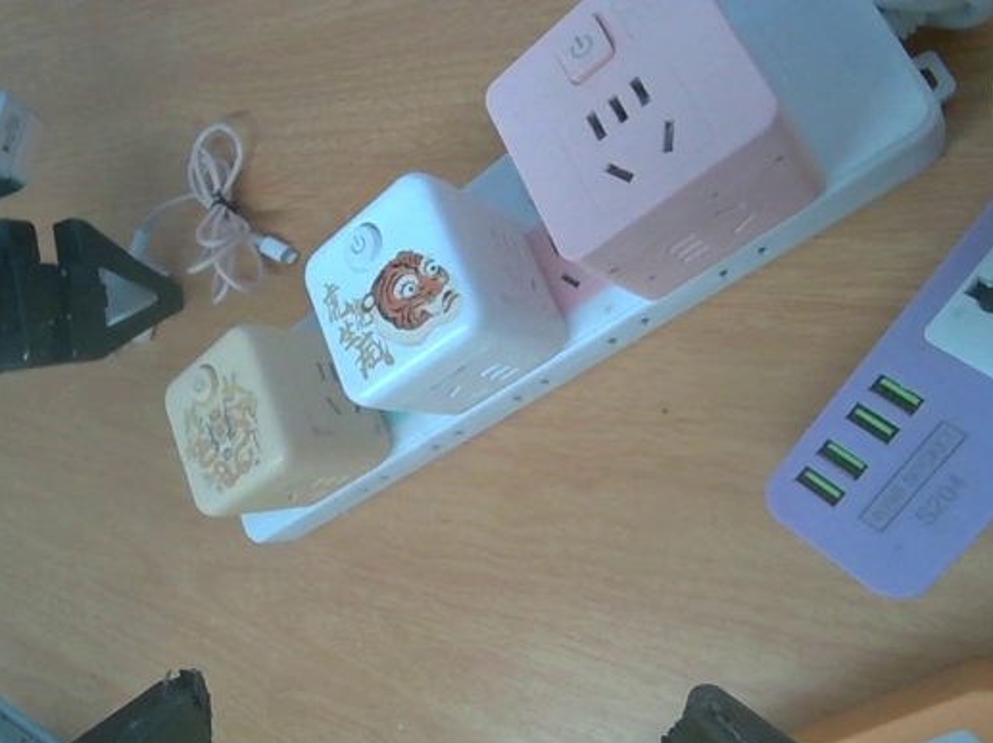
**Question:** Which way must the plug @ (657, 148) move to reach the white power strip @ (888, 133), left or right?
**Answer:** right

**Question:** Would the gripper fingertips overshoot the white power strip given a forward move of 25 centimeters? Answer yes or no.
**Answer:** yes

